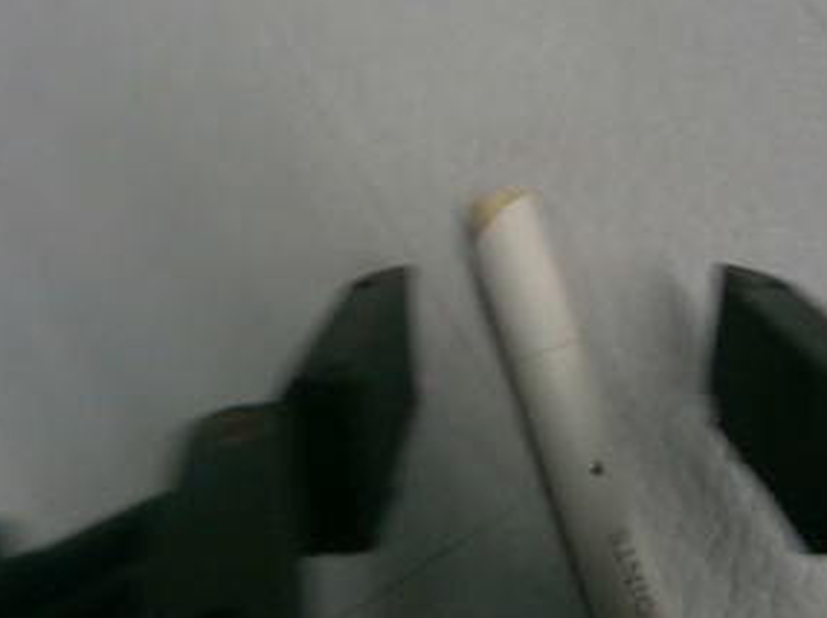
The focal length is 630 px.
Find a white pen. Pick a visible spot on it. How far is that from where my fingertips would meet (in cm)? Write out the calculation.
Where the fingertips would meet: pixel (556, 314), depth ≈ 11.2 cm
White pen: pixel (561, 413), depth ≈ 11.3 cm
Forward = object depth - fingertip depth = 11.3 - 11.2 = 0.1 cm
Right of the fingertips ≈ 0.1 cm
Down from the fingertips ≈ 1.8 cm
Total distance = sqrt(forward^2 + right^2 + down^2) = sqrt(0.1^2 + 0.1^2 + 1.8^2) = 1.8 cm
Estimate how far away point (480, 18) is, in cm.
12.4
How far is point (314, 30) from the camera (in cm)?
12.4
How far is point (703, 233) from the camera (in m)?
0.119
